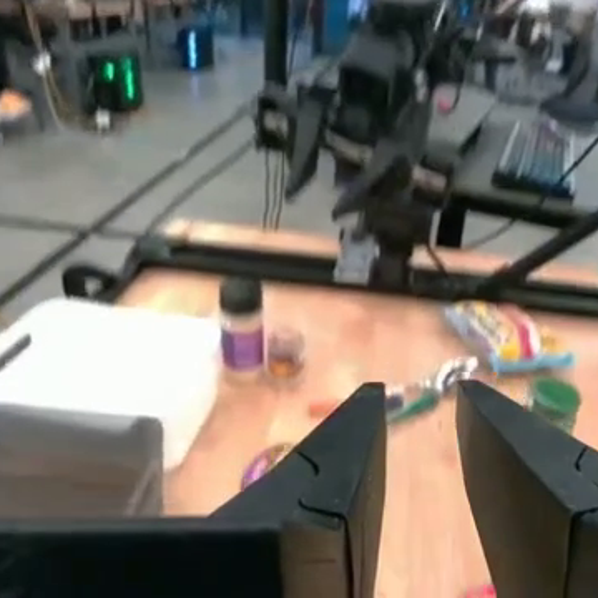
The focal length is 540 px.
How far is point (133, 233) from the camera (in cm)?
270.6
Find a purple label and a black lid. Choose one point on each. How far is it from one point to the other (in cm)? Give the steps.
Purple label: at (240, 343), depth ≈ 56.5 cm
Black lid: at (240, 289), depth ≈ 54.8 cm
Gap in the image plane ≈ 5.5 cm
Depth gap = 56.5 - 54.8 = 1.7 cm
Distance = √(gap in the image plane² + depth gap²) = √(5.5² + 1.7²) = 5.8 cm
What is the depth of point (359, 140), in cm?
46.1
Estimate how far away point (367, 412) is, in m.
0.088
